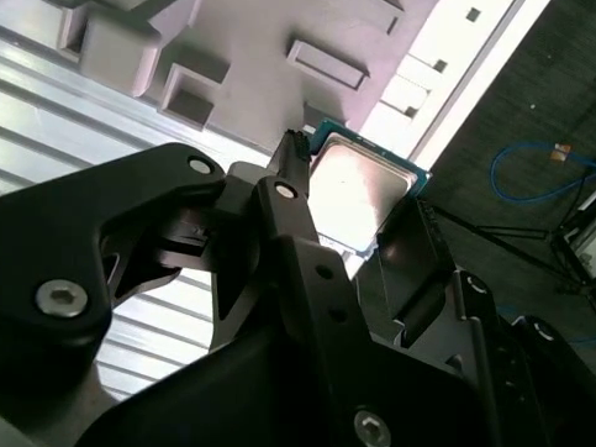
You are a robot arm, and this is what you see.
**Question:** Along the camera's depth axis, how much farther is the surface at x=416, y=59 than the surface at x=56, y=327?
**Answer:** It's 28.8 cm deeper.

**Question:** The surface at x=165, y=32 vs the surface at x=33, y=356, which is nearer the lens?
**Answer:** The surface at x=33, y=356 is nearer the lens.

**Question:** Does the surface at x=330, y=411 lie farther from the camera than the surface at x=405, y=31?
**Answer:** no

**Question:** Depth reading at the surface at x=425, y=369?
**Answer:** 8.7 cm.

